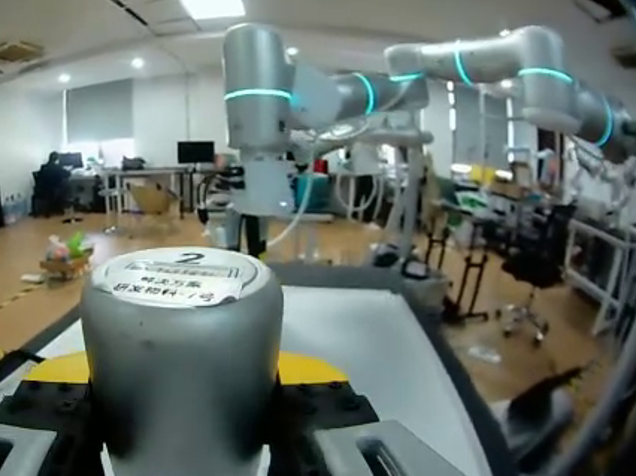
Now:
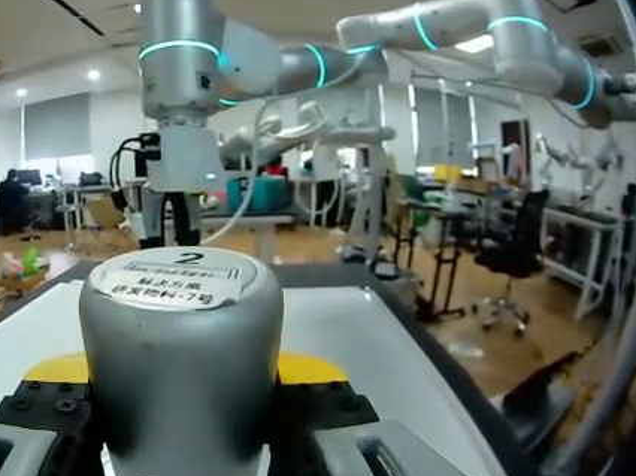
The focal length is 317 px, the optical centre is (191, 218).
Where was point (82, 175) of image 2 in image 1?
[125, 159]
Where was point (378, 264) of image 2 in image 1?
[410, 263]
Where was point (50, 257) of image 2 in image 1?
[93, 240]
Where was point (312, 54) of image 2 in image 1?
[363, 84]
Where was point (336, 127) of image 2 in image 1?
[378, 129]
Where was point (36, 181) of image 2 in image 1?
[78, 164]
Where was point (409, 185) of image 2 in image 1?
[445, 187]
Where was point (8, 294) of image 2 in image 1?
[51, 276]
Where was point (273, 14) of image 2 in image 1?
[316, 8]
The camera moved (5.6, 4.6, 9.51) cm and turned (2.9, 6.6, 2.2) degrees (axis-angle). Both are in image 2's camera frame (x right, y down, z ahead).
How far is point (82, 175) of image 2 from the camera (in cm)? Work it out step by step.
Match in image 1: (125, 159)
Lens distortion: small
With the camera's turn undone = (125, 159) rotated by (-2.9, -6.6, -2.2) degrees = (84, 177)
Disparity in x = 84 - 82 = 2 px, too small to triangulate
Depth: about 519.1 cm
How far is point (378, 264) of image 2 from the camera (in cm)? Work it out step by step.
Match in image 1: (410, 263)
Lens distortion: too large to triangulate
Depth: about 185.3 cm
